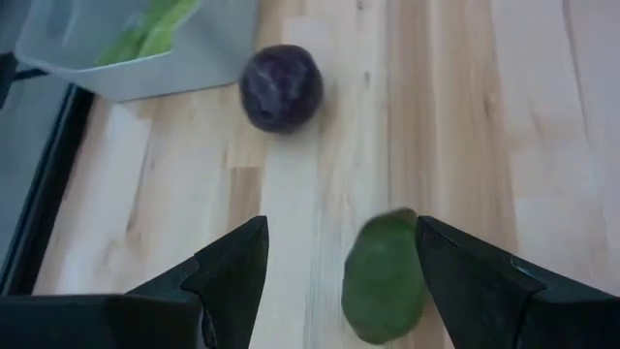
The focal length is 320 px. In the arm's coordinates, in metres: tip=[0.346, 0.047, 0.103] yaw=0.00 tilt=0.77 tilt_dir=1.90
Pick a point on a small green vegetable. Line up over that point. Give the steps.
Small green vegetable: pixel (385, 276)
Where the gripper would land: (370, 256)
Gap right in the image ~ 0.007 m
Gap up in the image ~ -0.011 m
Image right, in the arm's axes = (cos(yaw), sin(yaw)) = (cos(0.00), sin(0.00)) = (1.000, 0.000)
Image up, in the arm's axes = (-sin(yaw), cos(yaw)) = (0.000, 1.000)
Move = gap right * image right + gap up * image up = 0.007 * (1.000, 0.000) + (-0.011) * (0.000, 1.000) = (0.007, -0.011) m
Goal = tip + move = (0.346, 0.047) + (0.007, -0.011) = (0.353, 0.036) m
Distance to move = sqrt(0.007**2 + (-0.011)**2) = 0.013 m
Lined up to begin with (within 0.02 m)? 0.013 < 0.02, so yes
